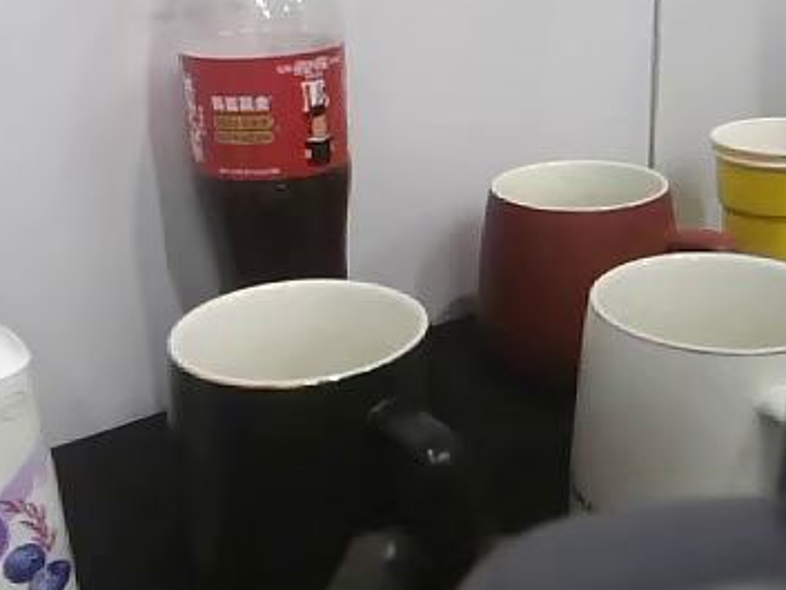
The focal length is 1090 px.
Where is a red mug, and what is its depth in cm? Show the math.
Location: (564, 223)
Edges: (482, 322), (660, 174)
Size in pixels = √((660 - 482)² + (322 - 174)²) = 231 px
True size ≈ 10.3 cm
Depth = focal length × true size / size in pixels = 1090 × 10.3 / 231 = 48.6 cm
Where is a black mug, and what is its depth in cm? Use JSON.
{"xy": [312, 446], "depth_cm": 30.9}
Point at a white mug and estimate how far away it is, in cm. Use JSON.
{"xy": [718, 375], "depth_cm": 31.0}
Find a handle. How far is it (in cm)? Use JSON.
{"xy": [437, 490], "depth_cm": 29.6}
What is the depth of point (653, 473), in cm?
32.7
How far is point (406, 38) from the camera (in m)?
0.505
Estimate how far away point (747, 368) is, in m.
0.307
